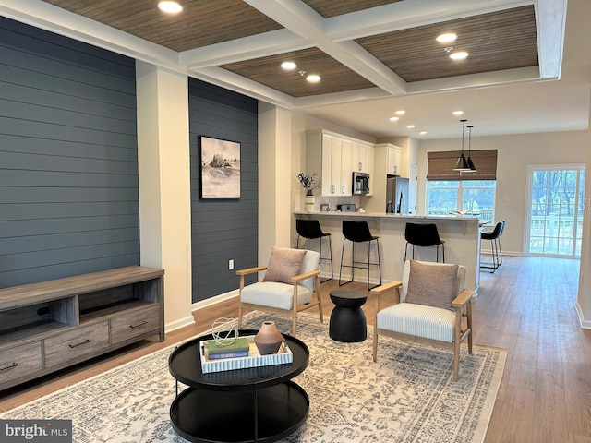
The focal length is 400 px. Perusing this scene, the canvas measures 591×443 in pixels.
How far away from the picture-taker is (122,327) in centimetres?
327

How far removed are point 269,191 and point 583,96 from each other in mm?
4252

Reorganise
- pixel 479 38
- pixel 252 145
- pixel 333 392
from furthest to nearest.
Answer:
pixel 252 145 > pixel 479 38 > pixel 333 392

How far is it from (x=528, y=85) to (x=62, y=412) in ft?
17.6

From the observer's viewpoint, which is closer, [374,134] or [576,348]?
[576,348]

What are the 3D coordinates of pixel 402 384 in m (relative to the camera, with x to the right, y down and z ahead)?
(0.75, 1.15, 2.83)

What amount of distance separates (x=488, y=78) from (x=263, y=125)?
9.10 ft

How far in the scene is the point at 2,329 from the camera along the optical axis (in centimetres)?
285

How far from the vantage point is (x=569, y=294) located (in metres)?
5.35

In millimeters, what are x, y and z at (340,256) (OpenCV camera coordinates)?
(685, 530, 6137)

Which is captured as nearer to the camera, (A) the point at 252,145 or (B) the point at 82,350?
(B) the point at 82,350

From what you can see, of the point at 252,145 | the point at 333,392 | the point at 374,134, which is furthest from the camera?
the point at 374,134

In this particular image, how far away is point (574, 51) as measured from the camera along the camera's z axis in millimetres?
3539

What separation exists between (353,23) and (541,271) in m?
6.07

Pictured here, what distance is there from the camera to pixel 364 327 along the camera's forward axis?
3633 millimetres

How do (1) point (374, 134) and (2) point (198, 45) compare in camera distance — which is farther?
(1) point (374, 134)

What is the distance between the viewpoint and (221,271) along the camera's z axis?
5.00 metres

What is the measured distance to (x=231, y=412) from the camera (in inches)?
88.4

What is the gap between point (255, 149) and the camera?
5508 millimetres

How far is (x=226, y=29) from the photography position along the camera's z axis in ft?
10.4

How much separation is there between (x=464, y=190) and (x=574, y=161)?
7.13ft

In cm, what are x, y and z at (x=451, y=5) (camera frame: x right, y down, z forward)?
(101, -140, 260)

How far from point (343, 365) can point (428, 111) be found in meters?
4.45
